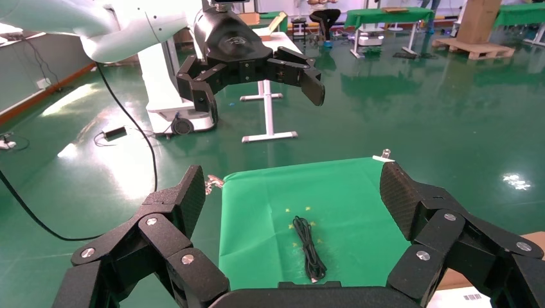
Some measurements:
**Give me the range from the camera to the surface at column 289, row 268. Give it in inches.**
About 25.4in

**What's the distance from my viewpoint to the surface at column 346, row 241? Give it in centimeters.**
About 70.5cm

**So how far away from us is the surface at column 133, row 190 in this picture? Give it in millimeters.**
About 1418mm

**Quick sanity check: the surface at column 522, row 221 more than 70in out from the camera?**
No

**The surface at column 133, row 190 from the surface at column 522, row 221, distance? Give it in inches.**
About 63.3in

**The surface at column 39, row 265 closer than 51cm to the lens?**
No

